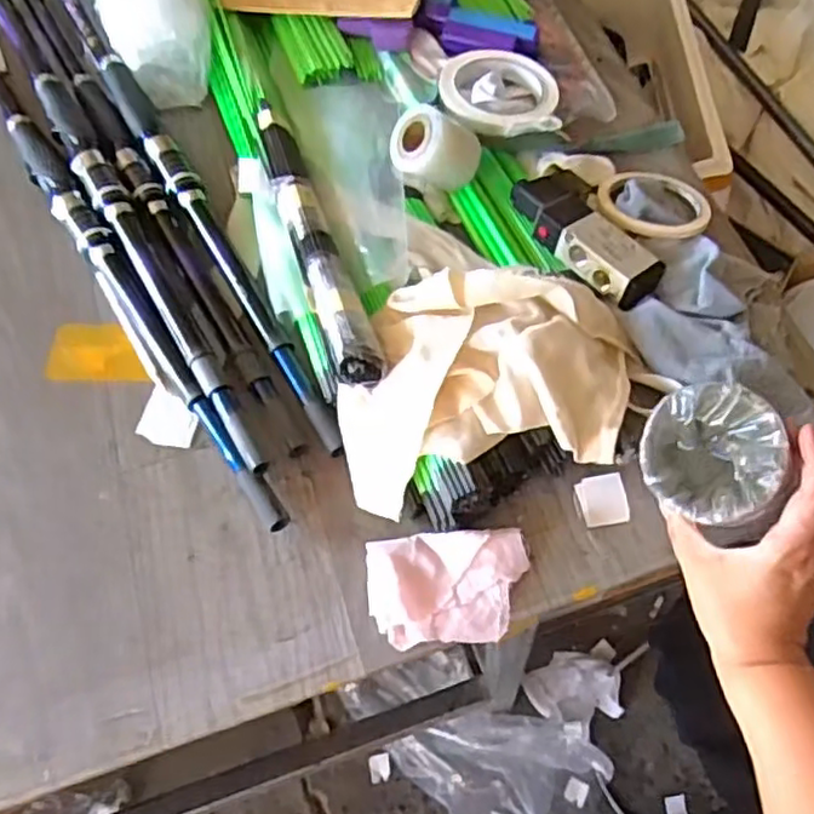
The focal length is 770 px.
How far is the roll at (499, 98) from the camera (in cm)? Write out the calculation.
Edges: (439, 93), (559, 93)
Real size ≈ 10.5 cm
Size in the image = 559 − 439 = 120 px
Depth = focal length × real size / size in the image = 770 × 10.5 / 120 = 67.4 cm
